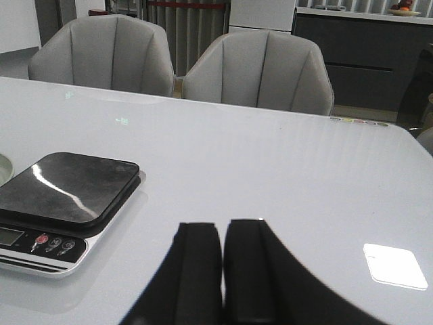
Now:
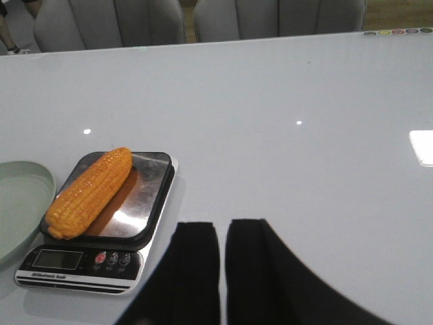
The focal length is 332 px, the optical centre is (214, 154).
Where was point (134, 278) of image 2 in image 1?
[74, 261]
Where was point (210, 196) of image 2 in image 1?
[170, 211]
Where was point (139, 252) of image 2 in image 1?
[85, 240]
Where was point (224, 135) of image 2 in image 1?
[194, 166]
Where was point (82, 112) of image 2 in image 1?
[58, 127]
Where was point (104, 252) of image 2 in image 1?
[47, 235]
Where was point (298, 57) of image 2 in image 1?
[272, 123]
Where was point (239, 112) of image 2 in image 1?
[212, 152]
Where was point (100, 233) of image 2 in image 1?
[48, 215]
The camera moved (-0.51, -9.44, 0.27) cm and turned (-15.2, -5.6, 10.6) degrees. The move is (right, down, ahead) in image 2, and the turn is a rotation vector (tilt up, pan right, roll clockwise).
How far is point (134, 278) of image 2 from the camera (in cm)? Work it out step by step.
Same point in image 1: (74, 261)
Lens distortion: small
Corrected for the turn = (74, 261) rotated by (15.2, 5.6, -10.6) degrees = (129, 187)
Parallax in y = 187 - 278 = -91 px
Pixels from centre = 187 - 154 = 33 px
Depth = (focal length × move down - pixels from centre × move ahead) / parallax = (332 × (-9.44) - 33 × 0.27) / (-91) = (-3134.08 - 8.91) / (-91) = -3142.99 / (-91) = 34.5 cm
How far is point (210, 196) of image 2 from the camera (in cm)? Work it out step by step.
Same point in image 1: (170, 211)
Lens distortion: small
Corrected for the turn = (170, 211) rotated by (15.2, 5.6, -10.6) degrees = (206, 127)
Parallax in y = 127 - 196 = -69 px
Pixels from centre = 127 - 154 = -27 px
Depth = (focal length × move down - pixels from centre × move ahead) / parallax = (332 × (-9.44) - (-27) × 0.27) / (-69) = (-3134.08 - (-7.29)) / (-69) = -3126.79 / (-69) = 45.3 cm
